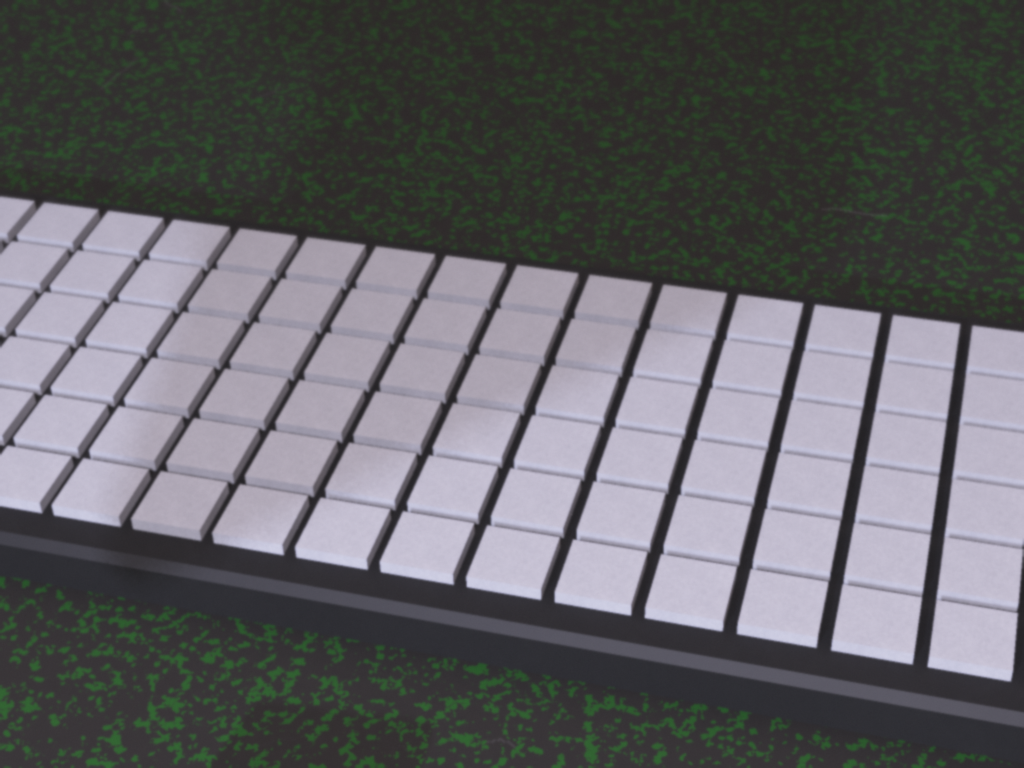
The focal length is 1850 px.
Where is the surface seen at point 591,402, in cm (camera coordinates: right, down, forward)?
(1.8, 0.4, 42.9)

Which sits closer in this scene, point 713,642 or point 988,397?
point 713,642

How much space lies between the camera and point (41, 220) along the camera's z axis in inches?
19.51

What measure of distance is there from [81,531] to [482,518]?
8.8cm

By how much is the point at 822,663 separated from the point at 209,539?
0.133 metres

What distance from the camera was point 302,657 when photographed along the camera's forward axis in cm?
39.2

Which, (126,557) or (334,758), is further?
(126,557)

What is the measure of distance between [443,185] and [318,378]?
112mm

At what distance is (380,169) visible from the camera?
1.780 feet

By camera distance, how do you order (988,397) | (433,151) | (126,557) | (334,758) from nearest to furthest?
(334,758), (126,557), (988,397), (433,151)

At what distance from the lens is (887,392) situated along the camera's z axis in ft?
1.406

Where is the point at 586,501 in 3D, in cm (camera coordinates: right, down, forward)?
(1.6, 2.6, 40.7)

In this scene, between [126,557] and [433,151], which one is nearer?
[126,557]

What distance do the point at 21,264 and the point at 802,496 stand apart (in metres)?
0.213

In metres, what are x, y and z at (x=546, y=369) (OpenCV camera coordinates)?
(0.008, -0.003, 0.444)

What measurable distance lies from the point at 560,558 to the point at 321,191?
18.1cm

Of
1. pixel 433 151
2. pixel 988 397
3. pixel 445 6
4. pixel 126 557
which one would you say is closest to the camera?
pixel 126 557

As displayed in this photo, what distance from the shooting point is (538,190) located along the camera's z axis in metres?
0.531

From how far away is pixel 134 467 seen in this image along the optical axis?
41.6 cm

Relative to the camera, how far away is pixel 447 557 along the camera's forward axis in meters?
0.390

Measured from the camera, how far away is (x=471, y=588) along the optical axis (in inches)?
15.24

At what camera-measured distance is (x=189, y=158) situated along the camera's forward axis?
1.806 ft

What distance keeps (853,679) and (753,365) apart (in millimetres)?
97
